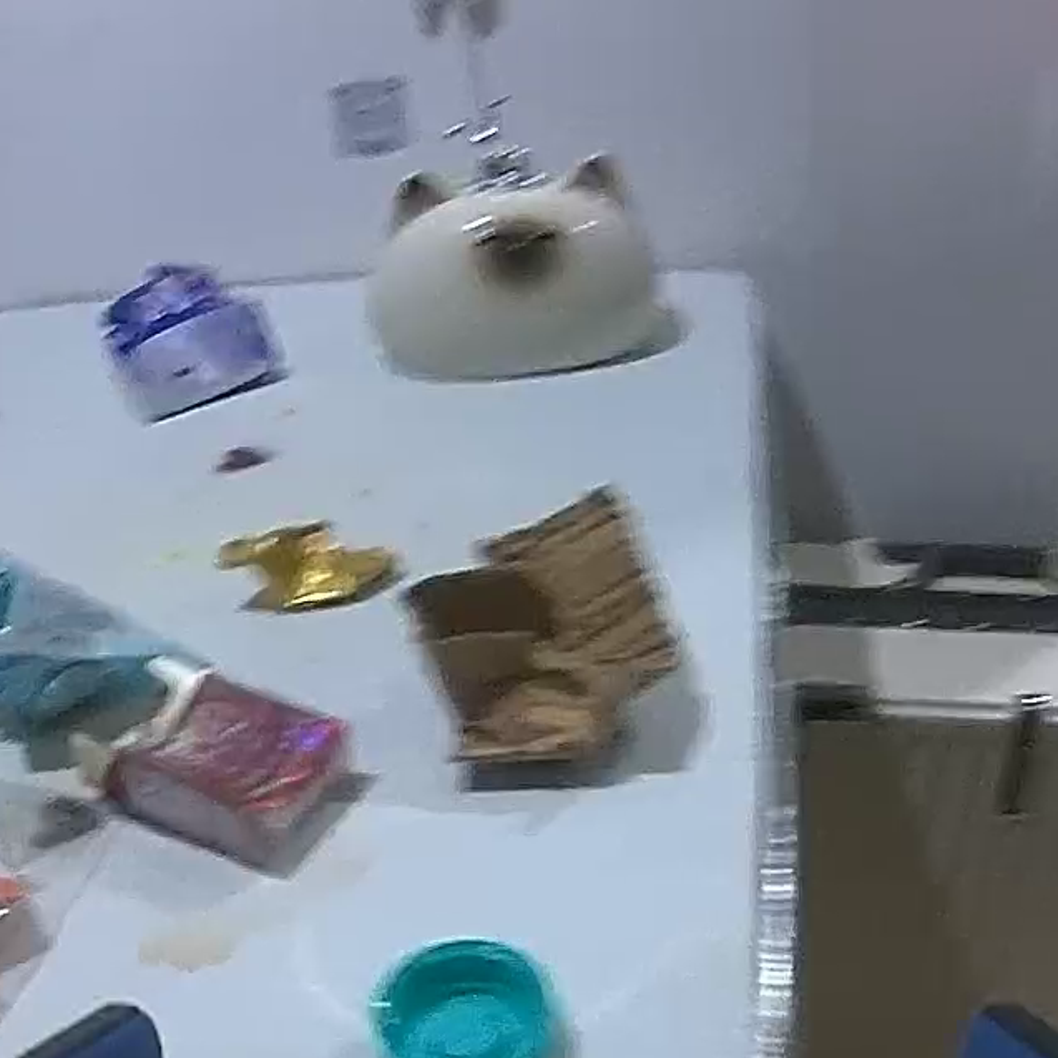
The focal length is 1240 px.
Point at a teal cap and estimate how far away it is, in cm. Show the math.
Position in the image: (465, 1025)
Edges: (380, 1050), (553, 1001)
Size in pixels = √((553 - 380)² + (1050 - 1001)²) = 180 px
Actual size ≈ 4.9 cm
Distance from the camera = focal length · actual size / size in pixels = 1240 · 4.9 / 180 = 33.8 cm
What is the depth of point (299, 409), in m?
0.70
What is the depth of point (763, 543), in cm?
54.7
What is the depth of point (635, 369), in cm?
71.4
